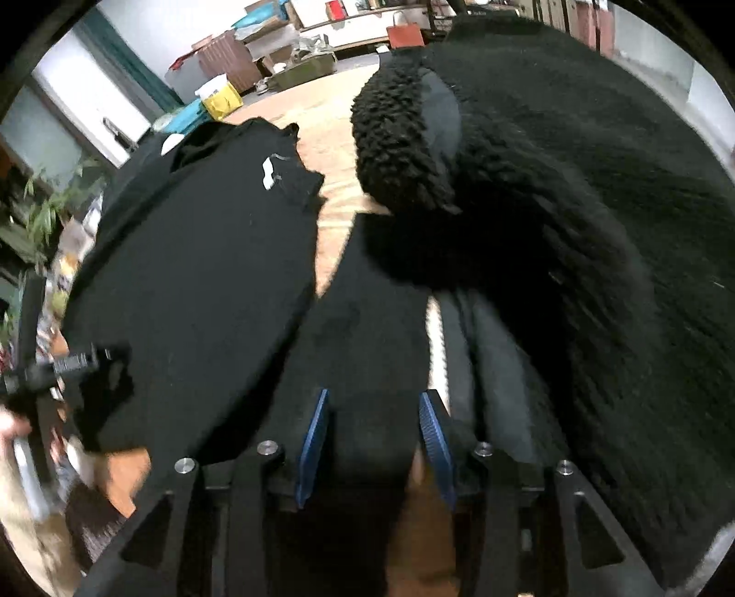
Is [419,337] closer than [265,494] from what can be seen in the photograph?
No

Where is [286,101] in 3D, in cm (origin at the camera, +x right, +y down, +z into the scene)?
(-13.1, -35.3, 34.4)

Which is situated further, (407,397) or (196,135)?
(196,135)

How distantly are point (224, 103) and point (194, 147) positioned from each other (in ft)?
6.53

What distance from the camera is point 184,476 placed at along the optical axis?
6.1cm

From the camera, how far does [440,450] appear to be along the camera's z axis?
0.276 feet

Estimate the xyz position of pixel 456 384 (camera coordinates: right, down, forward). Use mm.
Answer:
(42, 31, 127)

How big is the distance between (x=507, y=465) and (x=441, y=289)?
102mm

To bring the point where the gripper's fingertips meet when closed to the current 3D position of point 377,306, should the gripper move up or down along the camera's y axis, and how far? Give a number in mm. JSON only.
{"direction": "up", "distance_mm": 43}

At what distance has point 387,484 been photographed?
0.11m

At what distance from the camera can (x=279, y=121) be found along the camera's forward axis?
1.018 ft

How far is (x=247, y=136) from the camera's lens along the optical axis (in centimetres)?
28.3

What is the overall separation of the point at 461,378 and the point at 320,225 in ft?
0.48

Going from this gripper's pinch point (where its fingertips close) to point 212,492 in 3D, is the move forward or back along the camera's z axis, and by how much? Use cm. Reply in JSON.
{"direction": "back", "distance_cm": 6.7}

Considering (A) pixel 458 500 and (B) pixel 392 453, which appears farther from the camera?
(B) pixel 392 453

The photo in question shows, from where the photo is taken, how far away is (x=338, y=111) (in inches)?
10.84

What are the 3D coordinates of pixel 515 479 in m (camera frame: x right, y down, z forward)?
(0.041, 0.044, 0.061)

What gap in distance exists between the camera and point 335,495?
0.11m

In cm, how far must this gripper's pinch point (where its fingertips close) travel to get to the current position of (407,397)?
1.8

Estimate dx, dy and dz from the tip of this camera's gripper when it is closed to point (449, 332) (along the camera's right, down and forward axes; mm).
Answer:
(40, -29, 10)

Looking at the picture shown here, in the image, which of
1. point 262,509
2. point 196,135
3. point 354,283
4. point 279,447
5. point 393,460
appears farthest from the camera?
point 196,135

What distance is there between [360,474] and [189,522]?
84mm

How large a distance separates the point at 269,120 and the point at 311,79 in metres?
1.70

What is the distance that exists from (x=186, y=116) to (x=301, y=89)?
2.25m

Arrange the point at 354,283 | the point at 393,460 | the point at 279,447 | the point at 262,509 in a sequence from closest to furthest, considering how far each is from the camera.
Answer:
the point at 262,509, the point at 279,447, the point at 393,460, the point at 354,283

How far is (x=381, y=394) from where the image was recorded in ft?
0.44

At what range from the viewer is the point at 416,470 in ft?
0.38
